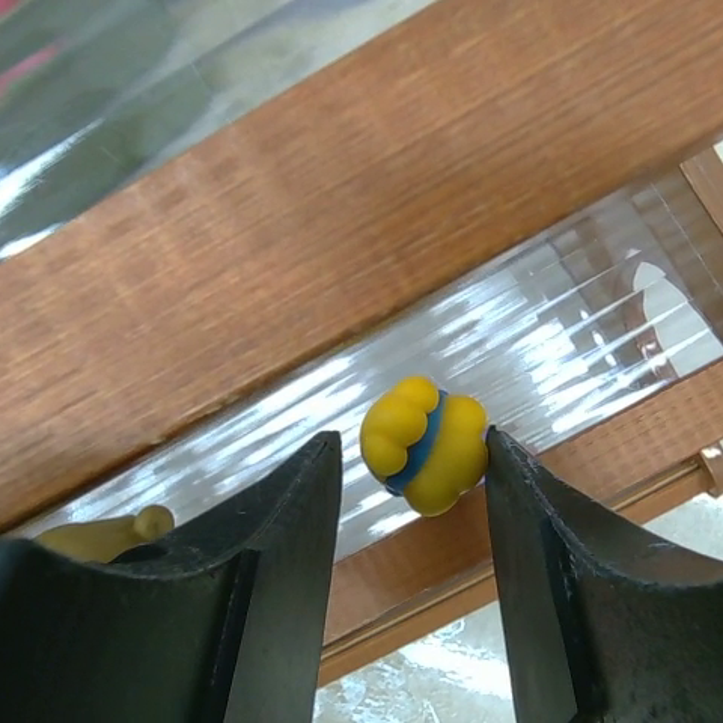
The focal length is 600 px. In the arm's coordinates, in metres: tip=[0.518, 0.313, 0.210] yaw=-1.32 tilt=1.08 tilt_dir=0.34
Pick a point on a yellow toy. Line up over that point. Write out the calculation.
Yellow toy: pixel (422, 436)
Where the gripper would land: (410, 442)
Error right in the picture ≈ 0.005 m
Error up in the picture ≈ 0.000 m
Picture right, in the arm's axes = (cos(yaw), sin(yaw)) = (cos(-1.32), sin(-1.32)) = (0.248, -0.969)
Picture up, in the arm's axes = (-sin(yaw), cos(yaw)) = (0.969, 0.248)
Move = error right · picture right + error up · picture up = 0.005 · (0.248, -0.969) + 0.000 · (0.969, 0.248) = (0.001, -0.005) m
Target = tip + move = (0.518, 0.313) + (0.001, -0.005) = (0.519, 0.308) m
Length of the move = √(0.001² + (-0.005)²) = 0.005 m
Already lined up (within 0.02 m)? 0.005 < 0.02, so yes
